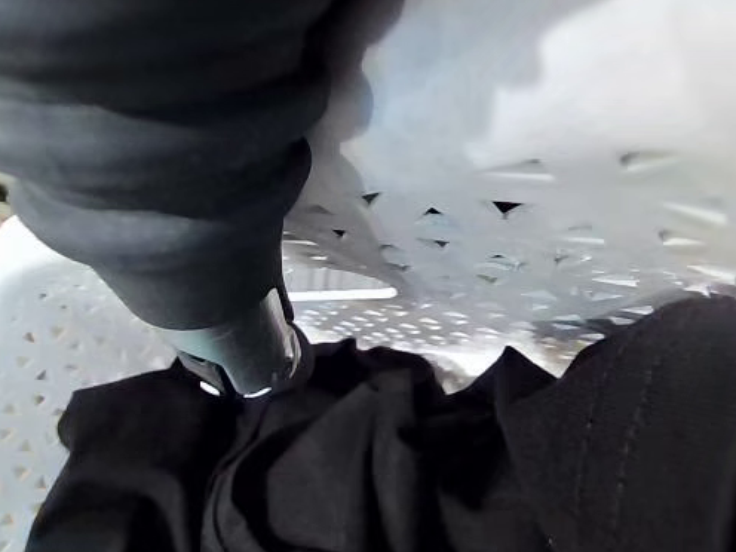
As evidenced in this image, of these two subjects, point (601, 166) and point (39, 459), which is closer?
point (601, 166)

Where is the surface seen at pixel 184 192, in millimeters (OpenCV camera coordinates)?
(-27, -12, 65)

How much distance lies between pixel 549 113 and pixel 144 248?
6.6 centimetres

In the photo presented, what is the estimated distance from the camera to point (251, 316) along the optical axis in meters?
0.096

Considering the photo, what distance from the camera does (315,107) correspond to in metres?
0.066

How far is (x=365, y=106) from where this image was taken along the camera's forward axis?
0.072 meters

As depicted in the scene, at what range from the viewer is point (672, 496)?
0.081 m

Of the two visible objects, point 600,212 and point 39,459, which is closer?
point 600,212

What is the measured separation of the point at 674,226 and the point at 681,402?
0.113ft

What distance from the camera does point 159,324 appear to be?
0.290 feet

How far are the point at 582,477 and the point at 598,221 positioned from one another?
5.2 centimetres

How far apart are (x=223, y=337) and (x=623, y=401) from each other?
0.085 m

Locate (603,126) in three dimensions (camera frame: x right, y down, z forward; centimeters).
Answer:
(3.4, -2.2, 6.5)

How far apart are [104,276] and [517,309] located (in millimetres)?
103

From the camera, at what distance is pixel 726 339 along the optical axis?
86 mm

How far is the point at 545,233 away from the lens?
0.091m

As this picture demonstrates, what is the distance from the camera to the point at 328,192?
0.089 m

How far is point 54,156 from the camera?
5.7 centimetres

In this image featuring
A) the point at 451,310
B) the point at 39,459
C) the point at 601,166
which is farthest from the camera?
the point at 39,459

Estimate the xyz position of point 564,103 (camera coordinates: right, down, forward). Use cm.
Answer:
(2.8, -2.4, 6.3)

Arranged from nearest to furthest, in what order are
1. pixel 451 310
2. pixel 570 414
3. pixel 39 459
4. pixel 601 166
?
pixel 601 166 → pixel 570 414 → pixel 451 310 → pixel 39 459

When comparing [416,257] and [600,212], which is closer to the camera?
[600,212]

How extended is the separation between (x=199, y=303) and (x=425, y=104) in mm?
54
